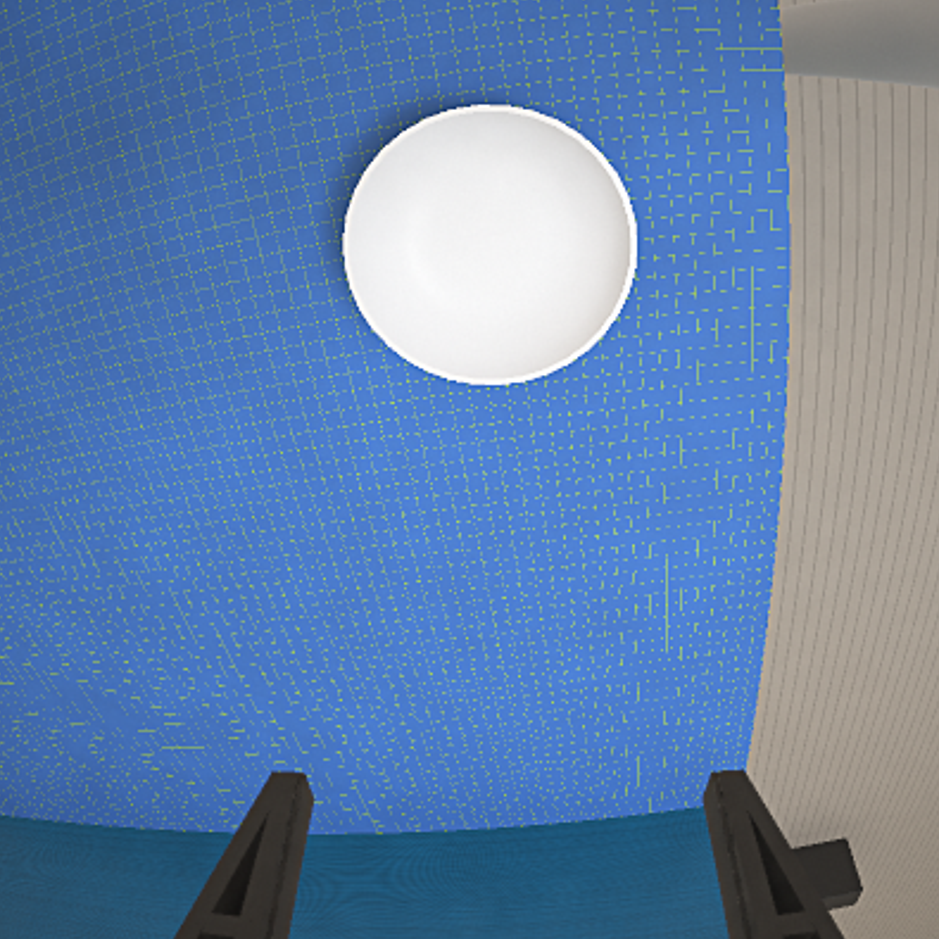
<question>What lateral offset separates the bowl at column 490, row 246 from the gripper's fingertips? Measure in centimeters.</question>
<answer>0.8 cm to the left</answer>
<question>In this image, is the point at column 583, row 293 less than 75 cm from the tips of the fingers?
A. No B. Yes</question>
<answer>B.</answer>
<question>How far does the camera sit from the bowl?
A. 36.3 cm B. 10.2 cm C. 15.6 cm D. 23.8 cm</question>
<answer>A.</answer>
<question>Could you estimate how far the point at column 683, row 619 is from the fingertips of the gripper?
A. 90.7 cm B. 41.8 cm C. 196.9 cm</question>
<answer>B.</answer>
<question>Distance from the jaw tips to the point at column 131, row 246 along the approach axis?
A. 31.5 cm B. 15.2 cm</question>
<answer>A.</answer>
<question>The gripper must shift which way to line up with the point at column 131, row 246, left or right?
A. left B. right</question>
<answer>A.</answer>
